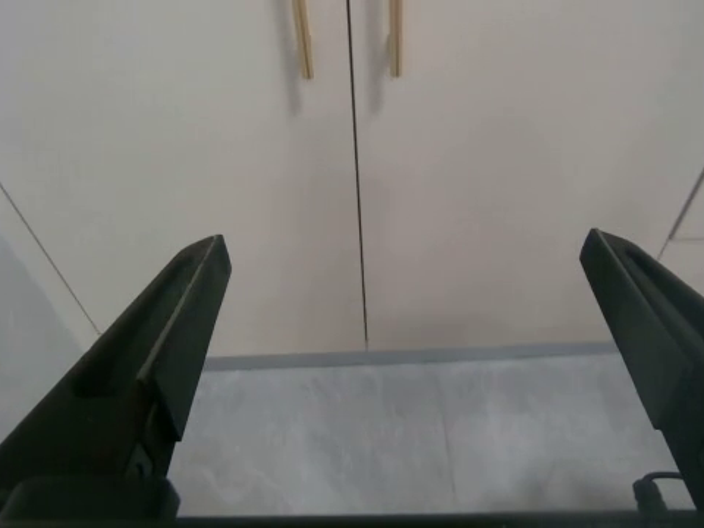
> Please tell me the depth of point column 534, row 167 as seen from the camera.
526 mm
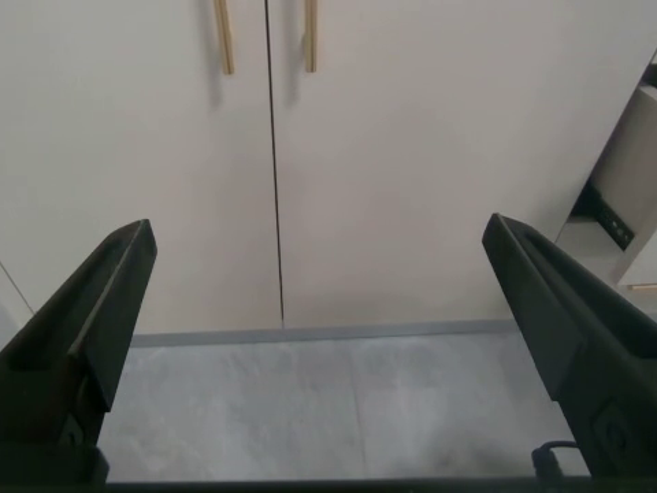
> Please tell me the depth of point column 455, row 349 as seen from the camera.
856 mm
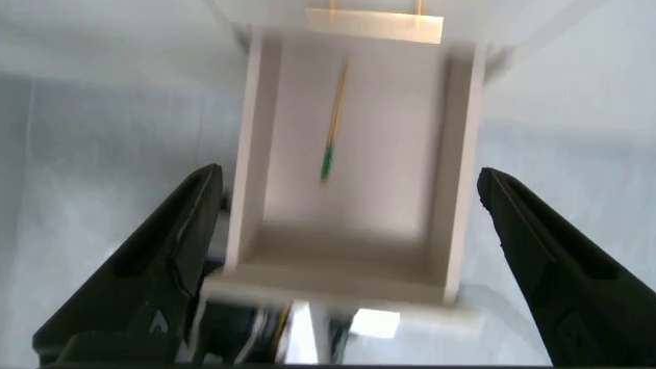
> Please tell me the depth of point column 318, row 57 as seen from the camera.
627 mm
